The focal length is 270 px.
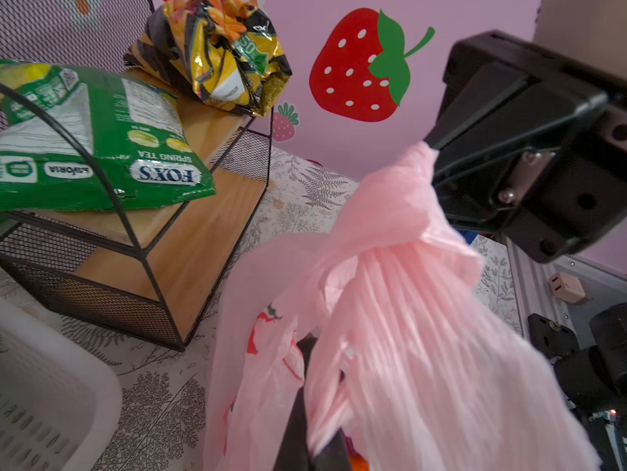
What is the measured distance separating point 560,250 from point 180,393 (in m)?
0.323

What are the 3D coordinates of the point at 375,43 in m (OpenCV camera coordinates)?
(0.105, -0.302, 0.465)

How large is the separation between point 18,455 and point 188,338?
14.6cm

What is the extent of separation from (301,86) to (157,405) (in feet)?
1.785

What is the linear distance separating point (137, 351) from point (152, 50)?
0.291 metres

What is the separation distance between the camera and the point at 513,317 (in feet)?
1.388

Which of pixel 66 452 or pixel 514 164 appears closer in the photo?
pixel 514 164

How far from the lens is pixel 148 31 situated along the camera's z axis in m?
0.268

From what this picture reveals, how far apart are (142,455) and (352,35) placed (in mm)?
598

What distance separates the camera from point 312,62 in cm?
52.1

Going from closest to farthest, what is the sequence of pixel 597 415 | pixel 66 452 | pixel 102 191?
pixel 102 191
pixel 66 452
pixel 597 415

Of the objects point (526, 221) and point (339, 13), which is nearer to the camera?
point (526, 221)

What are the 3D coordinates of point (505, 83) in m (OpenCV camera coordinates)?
(0.079, -0.058, 0.113)

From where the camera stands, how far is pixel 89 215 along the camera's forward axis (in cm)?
18.0

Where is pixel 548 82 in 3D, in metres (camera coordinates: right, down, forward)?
(0.092, -0.056, 0.108)

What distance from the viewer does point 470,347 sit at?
0.057m

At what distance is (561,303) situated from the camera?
45.7 centimetres

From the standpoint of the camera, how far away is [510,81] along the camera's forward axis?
0.113 metres

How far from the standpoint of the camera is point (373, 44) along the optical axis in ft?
1.534

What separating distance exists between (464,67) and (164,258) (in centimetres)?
35.6

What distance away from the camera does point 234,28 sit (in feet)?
0.827

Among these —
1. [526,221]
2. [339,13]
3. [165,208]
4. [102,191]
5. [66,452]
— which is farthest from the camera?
[339,13]

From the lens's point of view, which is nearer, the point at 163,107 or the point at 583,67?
the point at 583,67
